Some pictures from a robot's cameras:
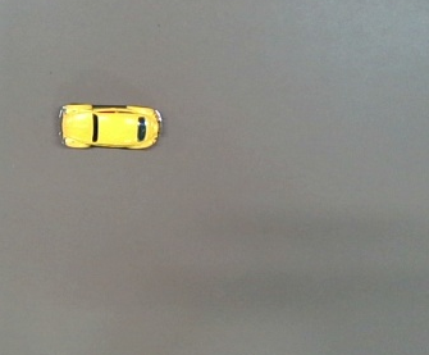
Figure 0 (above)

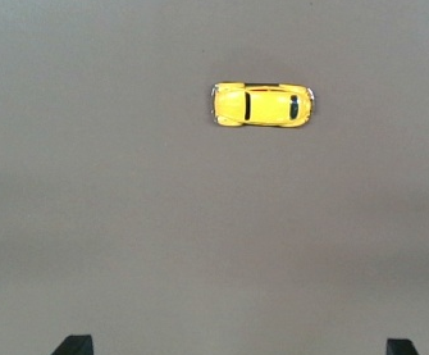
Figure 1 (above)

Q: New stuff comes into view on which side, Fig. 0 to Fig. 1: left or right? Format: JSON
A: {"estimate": "left"}
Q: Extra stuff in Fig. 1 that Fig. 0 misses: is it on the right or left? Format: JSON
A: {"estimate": "left"}
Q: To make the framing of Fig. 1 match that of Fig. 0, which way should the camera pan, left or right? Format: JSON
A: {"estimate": "right"}
